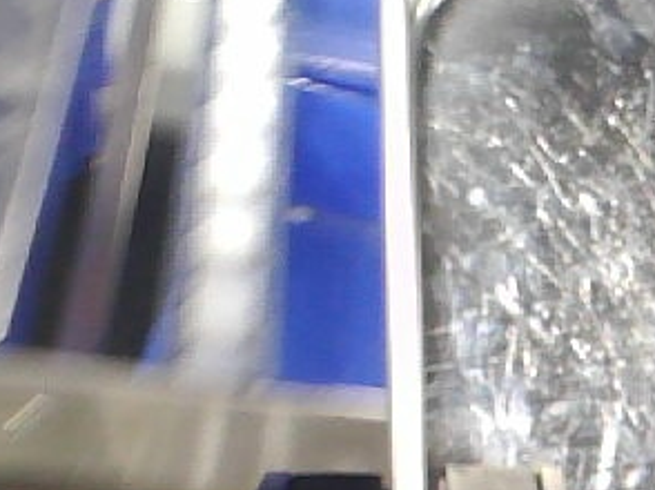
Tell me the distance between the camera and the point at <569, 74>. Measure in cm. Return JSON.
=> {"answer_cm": 16.2}
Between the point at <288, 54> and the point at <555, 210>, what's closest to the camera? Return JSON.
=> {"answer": "point at <555, 210>"}
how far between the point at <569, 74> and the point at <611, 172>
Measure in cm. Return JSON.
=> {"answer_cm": 1.6}
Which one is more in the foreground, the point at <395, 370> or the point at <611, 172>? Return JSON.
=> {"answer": "point at <395, 370>"}
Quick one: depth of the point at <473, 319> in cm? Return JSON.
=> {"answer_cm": 14.9}
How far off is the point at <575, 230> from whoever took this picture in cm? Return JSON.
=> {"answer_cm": 15.8}
